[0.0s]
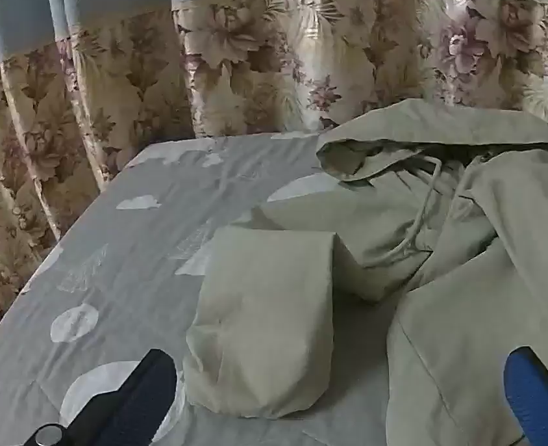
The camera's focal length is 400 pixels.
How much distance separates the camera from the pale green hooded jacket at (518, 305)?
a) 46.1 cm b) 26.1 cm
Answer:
b) 26.1 cm
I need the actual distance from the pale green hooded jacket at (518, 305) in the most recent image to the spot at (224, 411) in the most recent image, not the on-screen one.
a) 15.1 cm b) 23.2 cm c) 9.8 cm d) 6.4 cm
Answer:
b) 23.2 cm
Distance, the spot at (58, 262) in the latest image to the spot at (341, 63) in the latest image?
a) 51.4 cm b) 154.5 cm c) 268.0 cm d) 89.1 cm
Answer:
a) 51.4 cm
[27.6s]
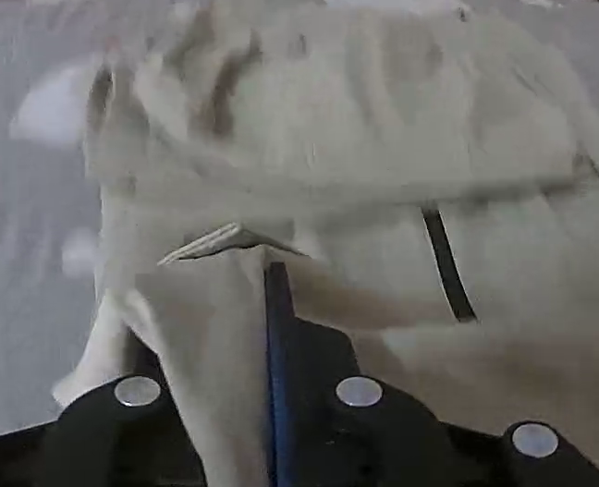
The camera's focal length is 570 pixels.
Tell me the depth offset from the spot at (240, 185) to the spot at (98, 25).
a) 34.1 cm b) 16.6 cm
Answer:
b) 16.6 cm
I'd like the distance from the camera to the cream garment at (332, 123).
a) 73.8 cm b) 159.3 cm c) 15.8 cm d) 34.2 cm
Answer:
d) 34.2 cm
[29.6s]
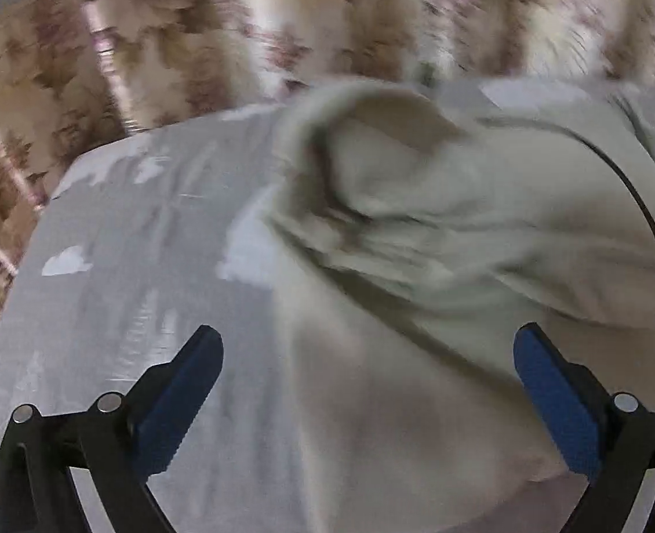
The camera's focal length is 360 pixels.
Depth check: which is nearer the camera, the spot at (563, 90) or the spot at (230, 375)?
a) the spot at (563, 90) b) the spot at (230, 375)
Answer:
b) the spot at (230, 375)
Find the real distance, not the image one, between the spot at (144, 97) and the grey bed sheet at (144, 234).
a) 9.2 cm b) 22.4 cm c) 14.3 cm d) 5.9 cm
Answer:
b) 22.4 cm
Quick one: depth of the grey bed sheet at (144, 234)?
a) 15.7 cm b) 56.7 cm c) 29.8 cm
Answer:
c) 29.8 cm
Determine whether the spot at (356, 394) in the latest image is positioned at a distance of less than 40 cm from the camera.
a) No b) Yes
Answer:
b) Yes
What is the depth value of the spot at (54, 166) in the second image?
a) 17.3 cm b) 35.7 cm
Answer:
b) 35.7 cm
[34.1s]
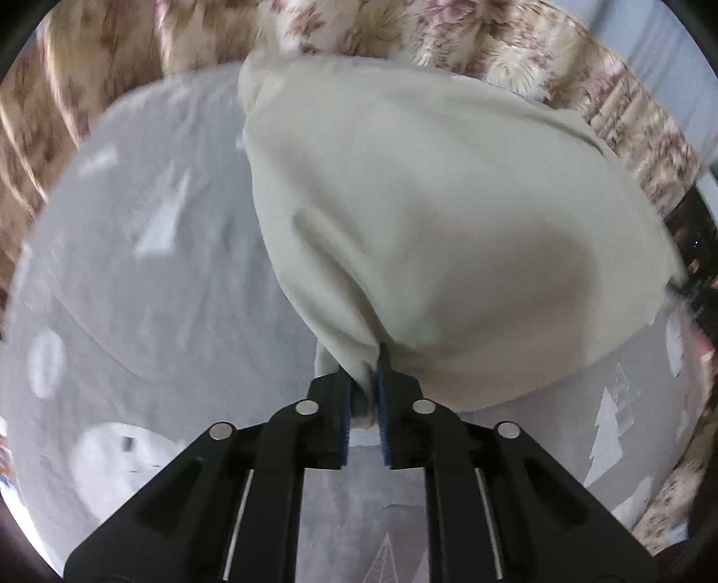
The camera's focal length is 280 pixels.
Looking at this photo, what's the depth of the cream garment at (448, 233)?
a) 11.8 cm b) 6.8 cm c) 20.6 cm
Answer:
a) 11.8 cm
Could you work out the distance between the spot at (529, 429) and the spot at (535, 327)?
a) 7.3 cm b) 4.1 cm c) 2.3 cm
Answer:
a) 7.3 cm
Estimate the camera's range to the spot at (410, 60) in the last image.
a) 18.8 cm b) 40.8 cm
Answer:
b) 40.8 cm
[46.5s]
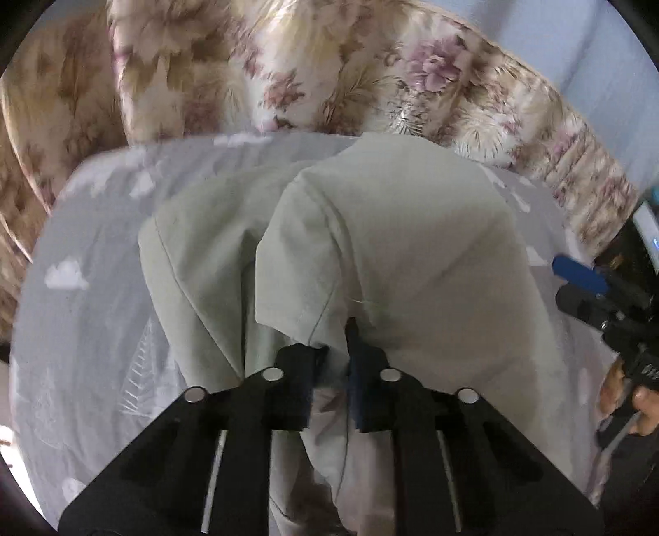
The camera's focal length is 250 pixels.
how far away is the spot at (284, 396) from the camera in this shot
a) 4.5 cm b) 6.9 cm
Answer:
b) 6.9 cm
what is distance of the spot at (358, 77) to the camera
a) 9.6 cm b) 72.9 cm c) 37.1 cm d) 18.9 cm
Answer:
c) 37.1 cm
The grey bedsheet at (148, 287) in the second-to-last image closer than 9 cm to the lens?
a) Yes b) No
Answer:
b) No
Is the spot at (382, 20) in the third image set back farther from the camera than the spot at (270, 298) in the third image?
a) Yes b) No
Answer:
a) Yes
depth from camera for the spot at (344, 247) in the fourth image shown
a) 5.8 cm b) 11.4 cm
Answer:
b) 11.4 cm
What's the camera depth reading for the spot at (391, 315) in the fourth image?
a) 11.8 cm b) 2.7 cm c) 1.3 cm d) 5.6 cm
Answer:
a) 11.8 cm
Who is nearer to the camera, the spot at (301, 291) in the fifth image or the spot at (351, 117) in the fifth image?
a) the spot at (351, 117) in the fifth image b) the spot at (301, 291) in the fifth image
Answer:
b) the spot at (301, 291) in the fifth image
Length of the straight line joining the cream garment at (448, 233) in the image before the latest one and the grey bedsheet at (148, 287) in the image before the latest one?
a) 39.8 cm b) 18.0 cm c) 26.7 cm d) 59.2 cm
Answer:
b) 18.0 cm
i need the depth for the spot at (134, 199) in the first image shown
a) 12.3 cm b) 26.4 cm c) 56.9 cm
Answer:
c) 56.9 cm
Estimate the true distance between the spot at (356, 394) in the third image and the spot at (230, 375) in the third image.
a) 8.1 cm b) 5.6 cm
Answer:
a) 8.1 cm
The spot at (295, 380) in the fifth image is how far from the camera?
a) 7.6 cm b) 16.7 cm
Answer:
a) 7.6 cm
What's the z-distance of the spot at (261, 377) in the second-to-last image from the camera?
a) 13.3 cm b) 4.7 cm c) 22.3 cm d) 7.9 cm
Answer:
a) 13.3 cm
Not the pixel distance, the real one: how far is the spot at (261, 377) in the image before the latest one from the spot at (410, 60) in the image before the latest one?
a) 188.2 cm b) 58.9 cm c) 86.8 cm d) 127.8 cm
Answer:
b) 58.9 cm
